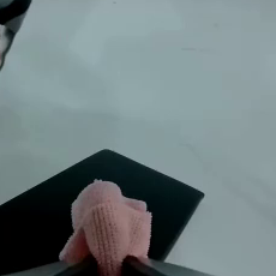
From the camera's viewpoint, is the spot at <121, 134> closer in than the spot at <194, 56>? No.
Please tell me the depth of the spot at <72, 1> as seen from the camera. 34.0 cm.
Distance of the spot at <265, 145> from camera < 15 cm? No.
Checking: how far is the spot at <52, 137> from my camera right now? 37.2 cm.
What's the 3D distance the spot at <194, 56> to the spot at <7, 143>? 41.7 cm.
Could you check which is nearer to the camera, the spot at <24, 44> or the spot at <7, 143>? The spot at <7, 143>.
